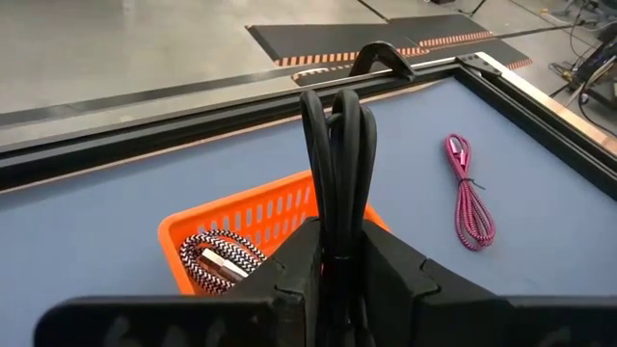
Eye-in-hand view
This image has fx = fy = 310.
In gripper-forward terms, how far away is the orange tray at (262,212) from the tips?
a: 3 inches b: 2 inches c: 5 inches d: 9 inches
a: 3 inches
Lateral offset direction of the orange tray relative to the TCP: left or right?
a: left b: right
a: left
